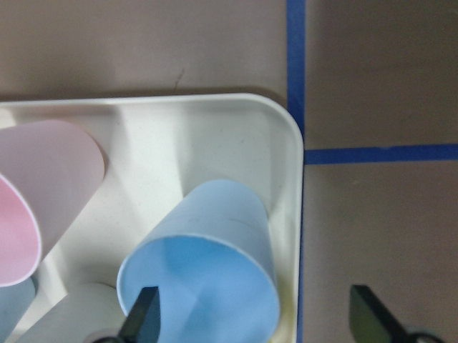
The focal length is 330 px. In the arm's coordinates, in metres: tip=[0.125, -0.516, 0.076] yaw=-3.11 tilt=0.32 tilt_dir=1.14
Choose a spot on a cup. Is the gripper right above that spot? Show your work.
Cup: pixel (210, 282)
Where the gripper would land: (263, 228)
Error right in the picture ≈ -0.030 m
Error up in the picture ≈ -0.021 m
Picture right, in the arm's axes = (cos(yaw), sin(yaw)) = (cos(-3.11), sin(-3.11)) = (-1.000, -0.032)
Picture up, in the arm's axes = (-sin(yaw), cos(yaw)) = (0.032, -1.000)
Move = error right * picture right + error up * picture up = -0.030 * (-1.000, -0.032) + (-0.021) * (0.032, -1.000) = (0.029, 0.022) m
Target = tip + move = (0.125, -0.516) + (0.029, 0.022) = (0.154, -0.494) m
Distance to move = sqrt(0.029^2 + 0.022^2) = 0.036 m
Lined up (within 0.02 m)? 0.036 >= 0.02, so no
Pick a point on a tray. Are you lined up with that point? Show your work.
Tray: pixel (164, 144)
Where the gripper would land: (263, 228)
Error right in the picture ≈ -0.065 m
Error up in the picture ≈ 0.051 m
Picture right, in the arm's axes = (cos(yaw), sin(yaw)) = (cos(-3.11), sin(-3.11)) = (-1.000, -0.032)
Picture up, in the arm's axes = (-sin(yaw), cos(yaw)) = (0.032, -1.000)
Move = error right * picture right + error up * picture up = -0.065 * (-1.000, -0.032) + 0.051 * (0.032, -1.000) = (0.067, -0.049) m
Target = tip + move = (0.125, -0.516) + (0.067, -0.049) = (0.192, -0.565) m
Distance to move = sqrt(0.067^2 + (-0.049)^2) = 0.083 m
Lined up (within 0.02 m)? 0.083 >= 0.02, so no
